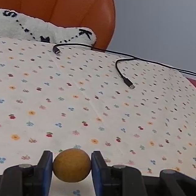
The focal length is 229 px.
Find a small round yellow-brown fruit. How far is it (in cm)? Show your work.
Pixel: (71, 165)
Opposite edges: (71, 148), (71, 182)
Span in the image = 182 - 148 = 34 px
True span ≈ 2.3 cm
Distance = focal length * true span / span in the image = 229 * 2.3 / 34 = 15.5 cm
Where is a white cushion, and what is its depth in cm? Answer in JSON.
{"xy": [20, 27], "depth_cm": 71.1}
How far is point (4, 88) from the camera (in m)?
0.280
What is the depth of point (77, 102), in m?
0.311
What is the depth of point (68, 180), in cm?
14.7
